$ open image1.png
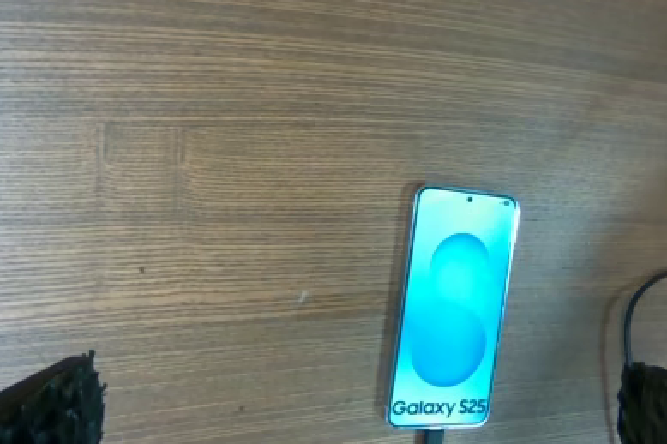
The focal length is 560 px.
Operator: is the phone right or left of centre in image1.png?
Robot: right
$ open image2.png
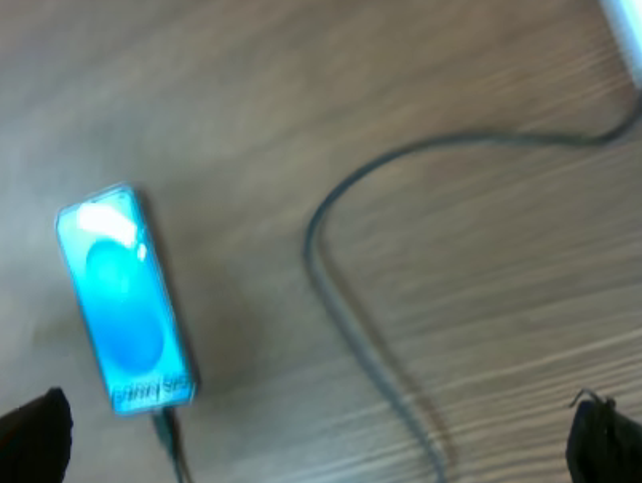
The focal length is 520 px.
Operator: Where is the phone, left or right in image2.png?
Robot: left
